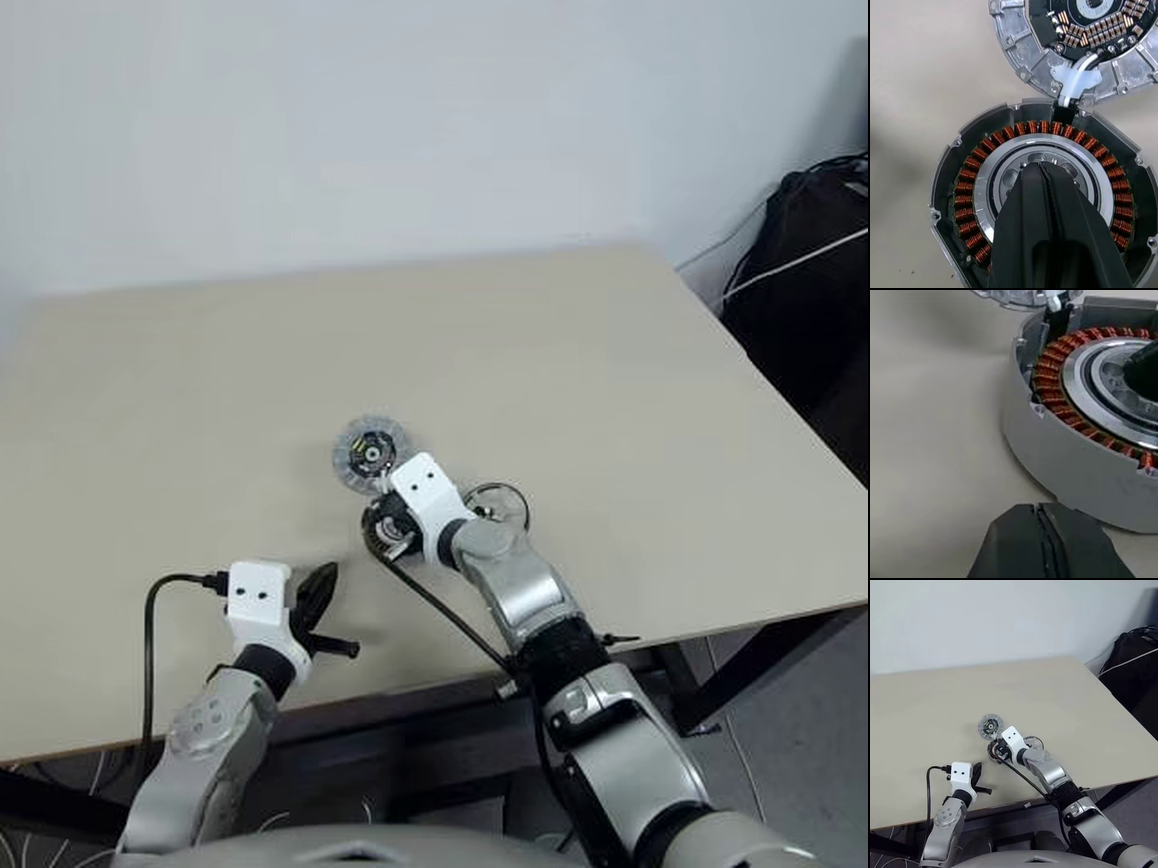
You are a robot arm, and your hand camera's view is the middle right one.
**Measure the straight-line distance from the housing seen at <1154, 439> to pixel <953, 319>. Give it in centimeters. Round it.**
approximately 11 centimeters

**Straight-line distance, pixel <927, 566> to pixel <1148, 380>, in centimeters? Round it.**
approximately 8 centimeters

**How far off is the housing seen at <1154, 439> from whoever took this picture, in centimeters? Round it.**
approximately 15 centimeters

**Guess how far pixel <1148, 380> is from the lens. Give it in centimeters. Round it.**
approximately 16 centimeters

**What's the 3D distance pixel <912, 521> to pixel <883, 475>, in centimeters? Round it.**
approximately 2 centimeters

**Pixel <927, 566> — depth, in centimeters? Round it.**
approximately 14 centimeters

